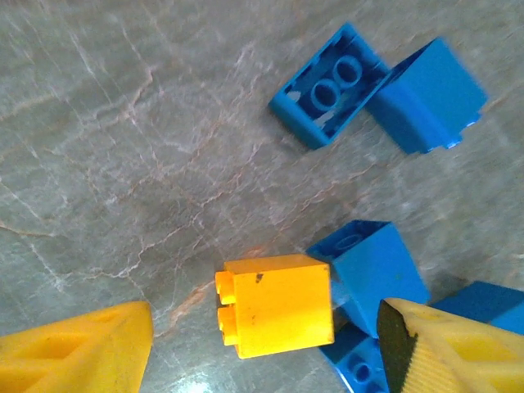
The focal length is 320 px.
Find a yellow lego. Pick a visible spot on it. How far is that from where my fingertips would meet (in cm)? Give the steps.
Where the fingertips would meet: pixel (262, 316), depth: about 9.4 cm
Yellow lego: pixel (276, 316), depth: about 12.3 cm
Forward = object depth - fingertip depth = 12.3 - 9.4 = 2.9 cm
Right of the fingertips: about 0.6 cm
Down from the fingertips: about 1.1 cm
Total distance = sqrt(forward^2 + right^2 + down^2) = sqrt(2.9^2 + 0.6^2 + 1.1^2) = 3.2 cm
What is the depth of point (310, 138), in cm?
14.6
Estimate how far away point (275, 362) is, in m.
0.154
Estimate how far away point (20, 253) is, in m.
0.132
